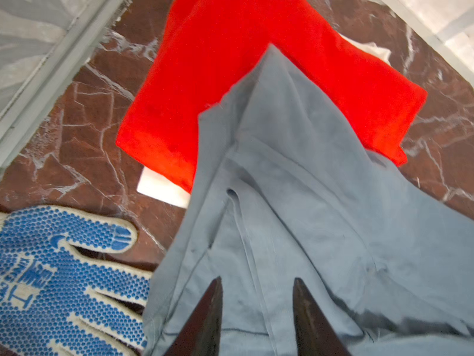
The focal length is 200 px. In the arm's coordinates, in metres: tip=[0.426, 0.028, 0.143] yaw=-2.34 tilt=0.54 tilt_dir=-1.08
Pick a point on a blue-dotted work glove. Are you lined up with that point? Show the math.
Blue-dotted work glove: at (51, 277)
Spot straight below the gripper: (238, 242)
Error right in the picture ~ -0.174 m
Error up in the picture ~ -0.033 m
Picture right, in the arm's axes = (cos(yaw), sin(yaw)) = (cos(-2.34), sin(-2.34)) = (-0.696, -0.718)
Picture up, in the arm's axes = (-sin(yaw), cos(yaw)) = (0.718, -0.696)
Move = error right * picture right + error up * picture up = -0.174 * (-0.696, -0.718) + (-0.033) * (0.718, -0.696) = (0.097, 0.148) m
Target = tip + move = (0.426, 0.028) + (0.097, 0.148) = (0.523, 0.176) m
Distance to move = sqrt(0.097**2 + 0.148**2) = 0.177 m
Lined up (within 0.02 m)? 0.177 >= 0.02, so no
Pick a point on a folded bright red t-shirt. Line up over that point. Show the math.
Folded bright red t-shirt: at (222, 59)
Spot straight below the gripper: (238, 242)
Error right in the picture ~ -0.014 m
Error up in the picture ~ 0.151 m
Picture right, in the arm's axes = (cos(yaw), sin(yaw)) = (cos(-2.34), sin(-2.34)) = (-0.696, -0.718)
Picture up, in the arm's axes = (-sin(yaw), cos(yaw)) = (0.718, -0.696)
Move = error right * picture right + error up * picture up = -0.014 * (-0.696, -0.718) + 0.151 * (0.718, -0.696) = (0.118, -0.095) m
Target = tip + move = (0.426, 0.028) + (0.118, -0.095) = (0.544, -0.067) m
Distance to move = sqrt(0.118**2 + (-0.095)**2) = 0.151 m
Already lined up (within 0.02 m)? 0.151 >= 0.02, so no
